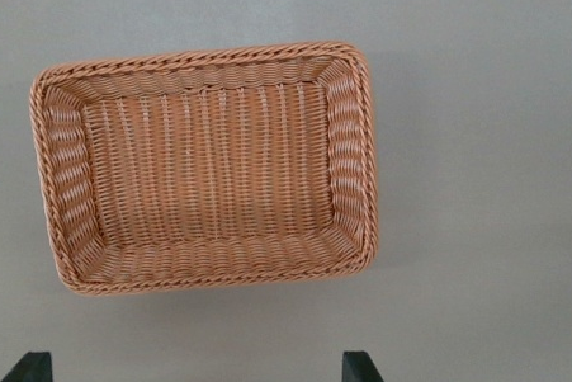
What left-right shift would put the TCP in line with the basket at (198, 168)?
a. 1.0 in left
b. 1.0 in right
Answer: a
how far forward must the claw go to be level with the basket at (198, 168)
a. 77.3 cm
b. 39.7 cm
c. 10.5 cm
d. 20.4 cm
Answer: b
